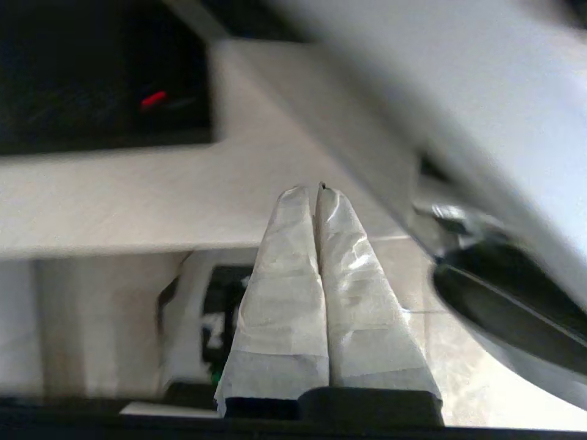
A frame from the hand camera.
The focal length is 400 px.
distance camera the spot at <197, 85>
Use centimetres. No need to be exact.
Its depth is about 37 cm.

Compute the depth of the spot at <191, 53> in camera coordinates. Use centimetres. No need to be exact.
Looks like 37 cm.

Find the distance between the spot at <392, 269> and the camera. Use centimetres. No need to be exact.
Somewhere near 117 cm.

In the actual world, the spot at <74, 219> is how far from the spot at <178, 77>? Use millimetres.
178 mm or so.

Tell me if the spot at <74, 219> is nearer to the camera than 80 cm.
yes

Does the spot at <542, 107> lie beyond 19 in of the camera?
no

